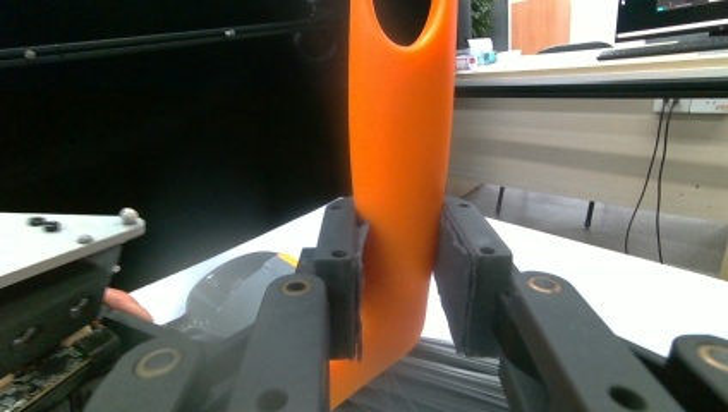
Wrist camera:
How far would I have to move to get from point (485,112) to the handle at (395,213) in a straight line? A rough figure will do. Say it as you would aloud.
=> One hundred sixty-two centimetres
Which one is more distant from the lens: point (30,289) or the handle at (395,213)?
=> Point (30,289)
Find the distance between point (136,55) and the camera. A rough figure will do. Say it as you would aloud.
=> One hundred six centimetres
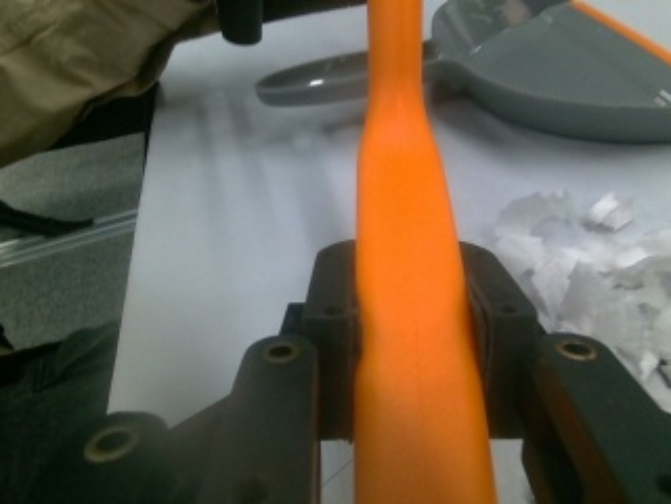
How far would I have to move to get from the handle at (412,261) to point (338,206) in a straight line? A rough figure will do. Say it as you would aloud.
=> Fifteen centimetres
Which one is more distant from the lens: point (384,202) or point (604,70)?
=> Point (604,70)
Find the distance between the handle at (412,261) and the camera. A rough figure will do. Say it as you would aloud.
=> Eight centimetres
